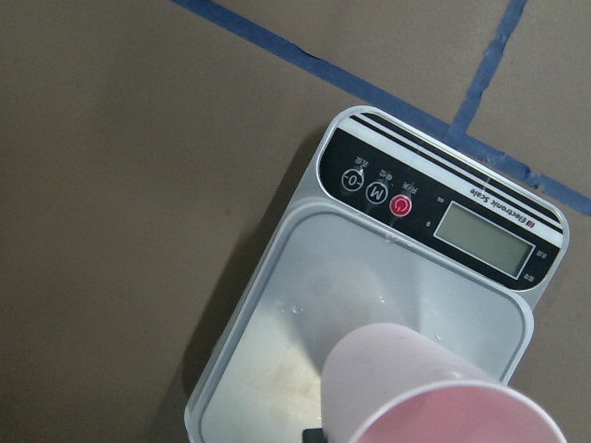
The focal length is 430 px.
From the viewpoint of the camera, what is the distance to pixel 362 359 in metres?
0.181

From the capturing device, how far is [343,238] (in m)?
0.217

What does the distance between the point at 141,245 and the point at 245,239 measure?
0.190ft

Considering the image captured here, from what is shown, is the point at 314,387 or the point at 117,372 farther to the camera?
the point at 117,372

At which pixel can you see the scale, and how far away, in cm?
(306, 315), 22.0 cm

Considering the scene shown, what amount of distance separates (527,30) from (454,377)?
0.198m

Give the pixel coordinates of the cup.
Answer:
(437, 399)

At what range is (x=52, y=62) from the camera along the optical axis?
23.1 centimetres

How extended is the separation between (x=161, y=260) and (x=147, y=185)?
43 mm

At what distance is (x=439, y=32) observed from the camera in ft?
0.789

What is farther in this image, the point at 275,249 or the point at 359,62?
the point at 359,62

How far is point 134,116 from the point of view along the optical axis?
0.776 ft

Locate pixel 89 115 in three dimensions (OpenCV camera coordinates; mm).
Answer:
(-111, -58, 235)

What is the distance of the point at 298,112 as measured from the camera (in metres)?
0.241

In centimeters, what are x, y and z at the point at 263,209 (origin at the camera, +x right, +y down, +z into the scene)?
(-1.8, -0.7, 24.6)

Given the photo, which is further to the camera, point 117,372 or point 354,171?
point 117,372

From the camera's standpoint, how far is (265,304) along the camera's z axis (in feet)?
0.715

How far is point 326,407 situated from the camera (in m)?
0.175

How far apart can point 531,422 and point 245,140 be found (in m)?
0.187
